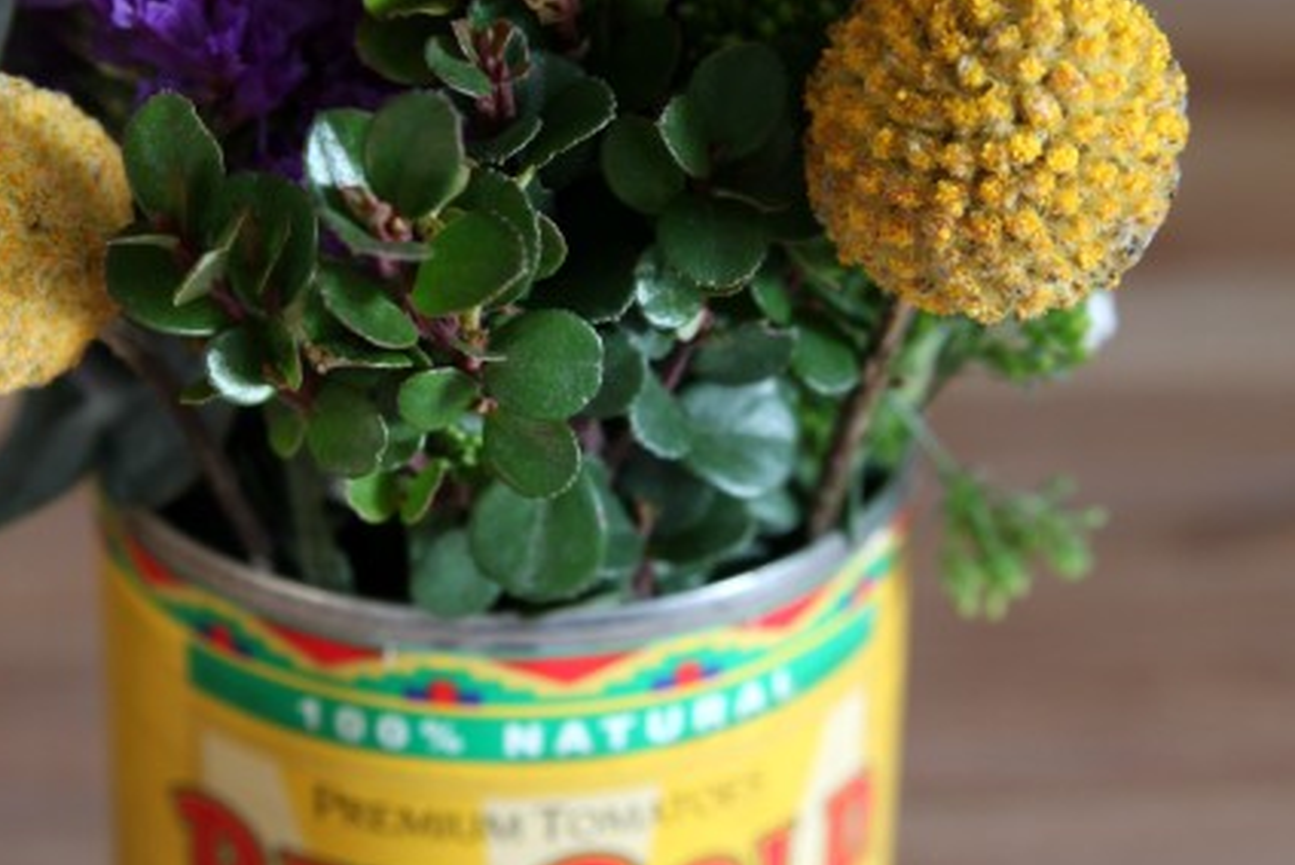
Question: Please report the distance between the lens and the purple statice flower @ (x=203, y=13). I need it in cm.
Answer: 45.5 cm.

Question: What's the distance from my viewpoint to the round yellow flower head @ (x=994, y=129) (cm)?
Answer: 41.6 cm.

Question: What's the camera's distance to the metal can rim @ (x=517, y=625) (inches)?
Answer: 19.0 in.

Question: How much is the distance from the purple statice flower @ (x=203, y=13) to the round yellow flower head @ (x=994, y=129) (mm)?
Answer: 82 mm.

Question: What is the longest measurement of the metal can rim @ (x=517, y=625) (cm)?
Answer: 7.4 cm.

